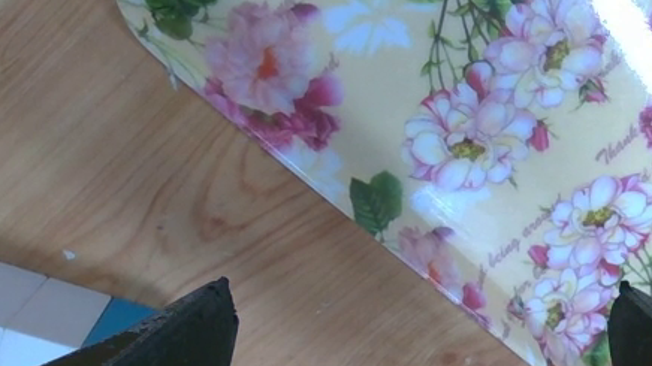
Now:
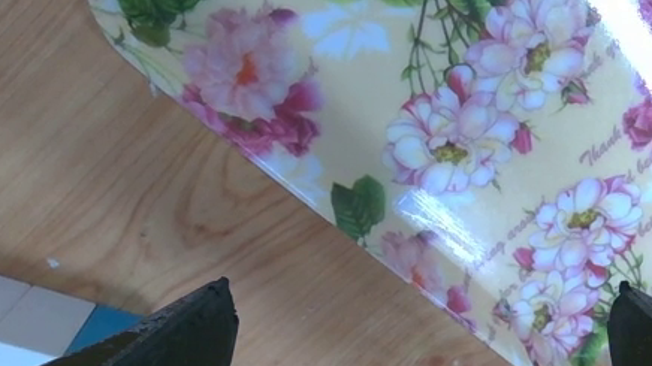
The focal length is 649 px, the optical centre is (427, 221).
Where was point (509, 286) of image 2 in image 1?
[523, 283]
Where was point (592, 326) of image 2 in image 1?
[605, 324]
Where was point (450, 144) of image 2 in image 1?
[468, 140]
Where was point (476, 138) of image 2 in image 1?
[493, 135]
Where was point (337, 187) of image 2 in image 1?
[355, 182]
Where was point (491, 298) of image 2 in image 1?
[505, 294]
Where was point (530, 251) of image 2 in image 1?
[544, 249]
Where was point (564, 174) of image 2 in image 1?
[580, 171]
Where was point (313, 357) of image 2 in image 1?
[326, 353]
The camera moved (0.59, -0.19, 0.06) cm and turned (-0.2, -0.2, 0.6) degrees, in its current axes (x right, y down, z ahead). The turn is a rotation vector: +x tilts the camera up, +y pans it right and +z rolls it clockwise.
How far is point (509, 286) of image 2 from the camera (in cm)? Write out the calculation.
Match in image 1: (523, 283)
Lens distortion: small
Corrected for the turn = (523, 283) rotated by (0.2, 0.2, -0.6) degrees = (526, 280)
Disparity in x = 526 - 509 = 17 px
Pixels from centre = 526 - 427 = 99 px
Depth = (focal length * move right - pixels from centre * move ahead) / disparity = (649 * 0.59 - 99 * 0.06) / 17 = (382.91 - 5.94) / 17 = 376.97 / 17 = 22.2 cm
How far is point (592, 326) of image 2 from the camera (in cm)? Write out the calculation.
Match in image 1: (605, 324)
Lens distortion: small
Corrected for the turn = (605, 324) rotated by (0.2, 0.2, -0.6) degrees = (608, 320)
Disparity in x = 608 - 592 = 16 px
Pixels from centre = 608 - 427 = 181 px
Depth = (focal length * move right - pixels from centre * move ahead) / disparity = (649 * 0.59 - 181 * 0.06) / 16 = (382.91 - 10.86) / 16 = 372.05 / 16 = 23.3 cm
